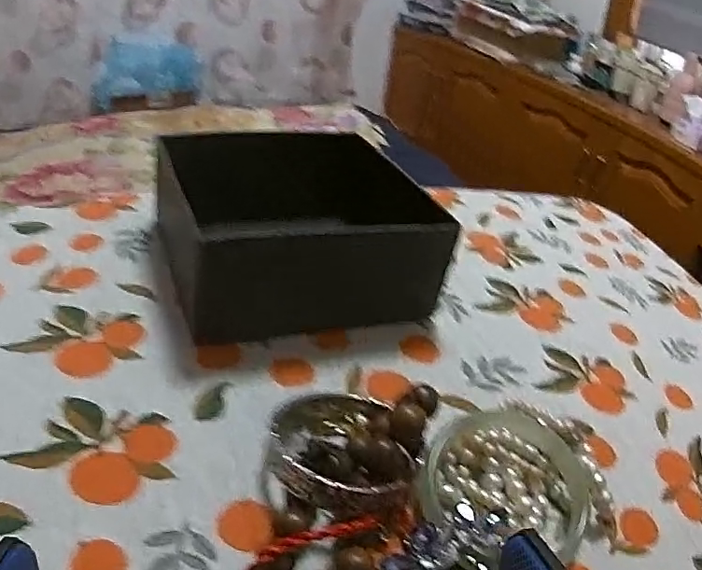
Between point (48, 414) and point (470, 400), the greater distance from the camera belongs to point (470, 400).
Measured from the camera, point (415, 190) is 0.31 m away.
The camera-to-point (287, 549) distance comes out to 0.17 m.
